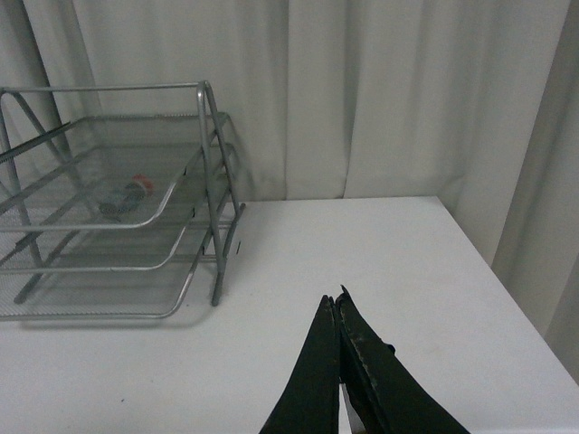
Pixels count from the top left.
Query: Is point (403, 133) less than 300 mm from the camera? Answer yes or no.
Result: no
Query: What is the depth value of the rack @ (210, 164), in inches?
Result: 18.1 in
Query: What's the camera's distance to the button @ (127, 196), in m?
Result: 0.447 m
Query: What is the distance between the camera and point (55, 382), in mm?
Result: 389 mm
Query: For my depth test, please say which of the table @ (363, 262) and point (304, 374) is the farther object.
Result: the table @ (363, 262)
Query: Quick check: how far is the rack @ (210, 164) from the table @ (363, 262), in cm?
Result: 26.7 cm
